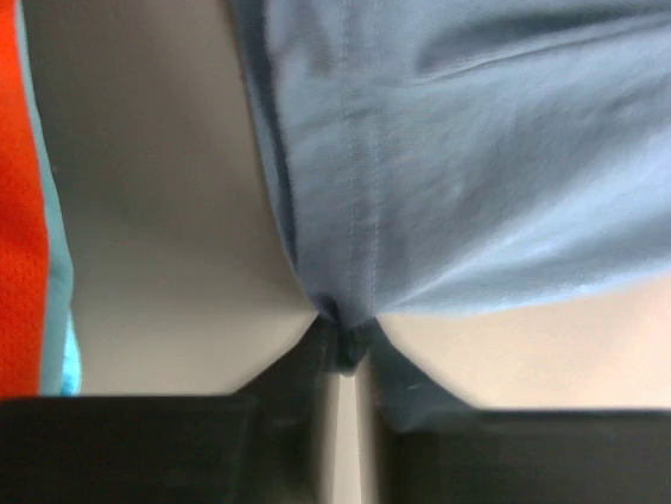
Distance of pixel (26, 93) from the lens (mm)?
83 mm

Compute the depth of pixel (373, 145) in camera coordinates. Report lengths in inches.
4.8 in

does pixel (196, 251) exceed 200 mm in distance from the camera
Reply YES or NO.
NO

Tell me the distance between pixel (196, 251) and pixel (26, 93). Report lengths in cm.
5.8 cm

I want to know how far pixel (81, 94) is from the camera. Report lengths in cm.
10.1 cm

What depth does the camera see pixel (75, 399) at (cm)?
3.5 cm

